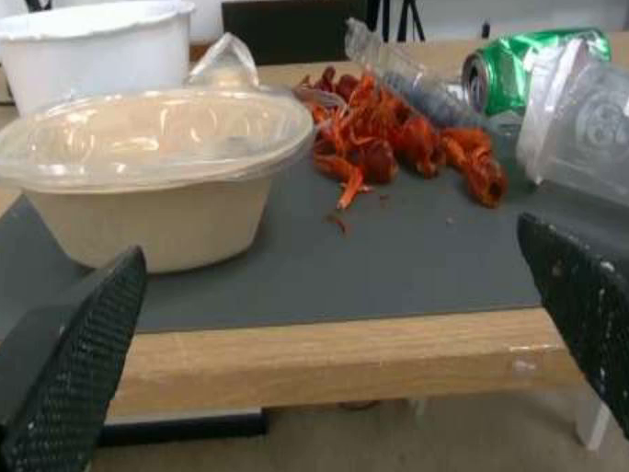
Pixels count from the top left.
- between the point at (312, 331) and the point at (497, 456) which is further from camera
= point at (497, 456)
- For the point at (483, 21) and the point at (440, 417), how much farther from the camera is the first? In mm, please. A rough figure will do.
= 1540
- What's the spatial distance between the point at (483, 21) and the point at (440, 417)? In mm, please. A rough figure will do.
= 2173
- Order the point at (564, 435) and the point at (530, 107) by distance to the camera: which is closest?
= point at (530, 107)
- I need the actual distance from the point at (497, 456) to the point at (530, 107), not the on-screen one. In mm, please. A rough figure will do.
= 980
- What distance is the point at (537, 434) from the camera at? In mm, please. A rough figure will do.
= 1193
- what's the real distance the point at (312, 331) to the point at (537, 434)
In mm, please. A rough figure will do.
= 1153
